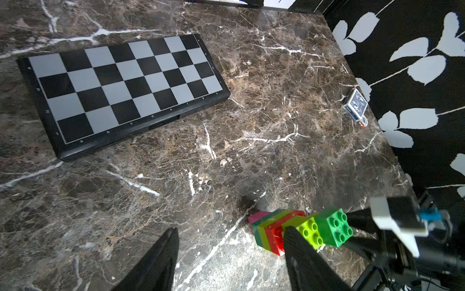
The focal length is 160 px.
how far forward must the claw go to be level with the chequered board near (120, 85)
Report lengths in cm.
20.3 centimeters from the fingertips.
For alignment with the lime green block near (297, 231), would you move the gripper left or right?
Going by the photo, right.
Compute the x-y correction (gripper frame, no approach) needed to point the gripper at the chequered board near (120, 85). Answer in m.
Move 0.169 meters left and 0.045 meters up.
